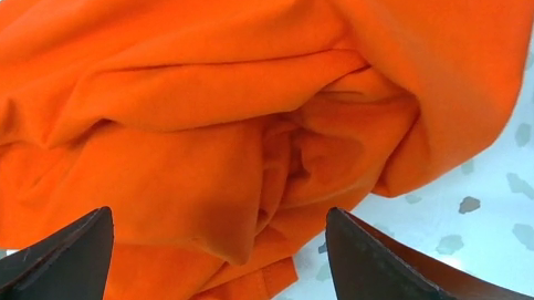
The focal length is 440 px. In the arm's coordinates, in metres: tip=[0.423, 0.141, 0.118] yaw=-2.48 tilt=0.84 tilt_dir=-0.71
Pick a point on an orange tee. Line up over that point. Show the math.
Orange tee: pixel (285, 55)
Spot straight below the gripper: (240, 200)
Gap right in the image ≈ 0.020 m
Gap up in the image ≈ 0.060 m
Image right, in the arm's axes = (cos(yaw), sin(yaw)) = (cos(-2.48), sin(-2.48)) = (-0.789, -0.614)
Image up, in the arm's axes = (-sin(yaw), cos(yaw)) = (0.614, -0.789)
Move = gap right * image right + gap up * image up = 0.020 * (-0.789, -0.614) + 0.060 * (0.614, -0.789) = (0.021, -0.060) m
Target = tip + move = (0.423, 0.141) + (0.021, -0.060) = (0.444, 0.081) m
Distance to move = sqrt(0.021^2 + (-0.060)^2) = 0.064 m
Lined up before the move (within 0.02 m)? 0.064 >= 0.02, so no
